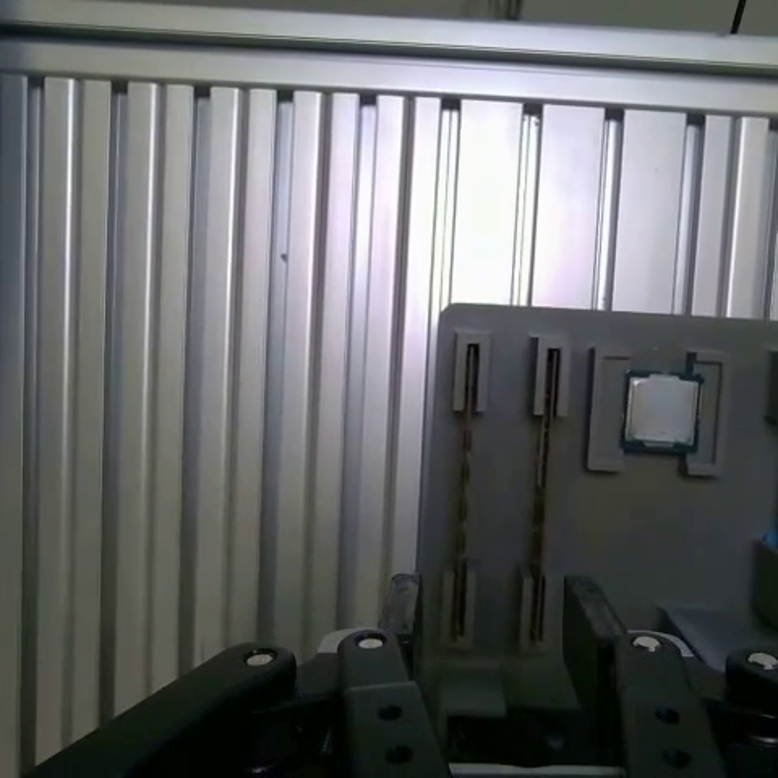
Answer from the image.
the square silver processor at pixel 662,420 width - 0.03 m.
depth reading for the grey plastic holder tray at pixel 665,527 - 0.31 m.
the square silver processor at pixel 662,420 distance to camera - 0.29 m.
